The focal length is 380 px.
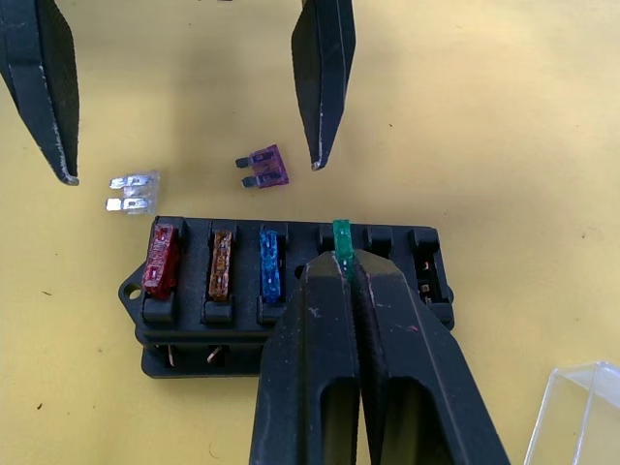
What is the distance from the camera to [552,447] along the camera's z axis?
0.124 meters

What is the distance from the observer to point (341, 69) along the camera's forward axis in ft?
0.387

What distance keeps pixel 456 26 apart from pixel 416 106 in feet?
0.245

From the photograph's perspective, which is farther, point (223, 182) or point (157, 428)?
point (223, 182)

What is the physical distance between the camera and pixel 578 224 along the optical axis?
0.171 m

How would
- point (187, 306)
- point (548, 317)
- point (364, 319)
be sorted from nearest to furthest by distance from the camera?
point (364, 319) < point (187, 306) < point (548, 317)

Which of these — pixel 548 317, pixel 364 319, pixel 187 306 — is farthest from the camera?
pixel 548 317

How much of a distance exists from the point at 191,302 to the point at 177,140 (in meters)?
0.081

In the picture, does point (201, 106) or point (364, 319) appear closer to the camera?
point (364, 319)

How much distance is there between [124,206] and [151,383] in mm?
63

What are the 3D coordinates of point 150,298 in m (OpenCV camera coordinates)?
(-0.043, 0.019, 0.103)

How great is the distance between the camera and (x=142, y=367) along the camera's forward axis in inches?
4.42

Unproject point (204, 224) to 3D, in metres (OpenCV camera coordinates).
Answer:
(-0.033, -0.001, 0.119)

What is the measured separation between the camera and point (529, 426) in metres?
0.126

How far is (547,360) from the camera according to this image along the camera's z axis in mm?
138

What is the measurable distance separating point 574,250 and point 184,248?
15.7 cm

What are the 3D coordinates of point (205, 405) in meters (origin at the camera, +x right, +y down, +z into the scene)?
(-0.033, 0.054, 0.117)

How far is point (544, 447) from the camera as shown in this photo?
12.4cm

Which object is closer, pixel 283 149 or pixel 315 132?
pixel 315 132

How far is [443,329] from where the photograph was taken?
68 millimetres

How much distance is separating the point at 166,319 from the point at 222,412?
0.123 ft

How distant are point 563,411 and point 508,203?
0.270 ft

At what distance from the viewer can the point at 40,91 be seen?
0.097 m
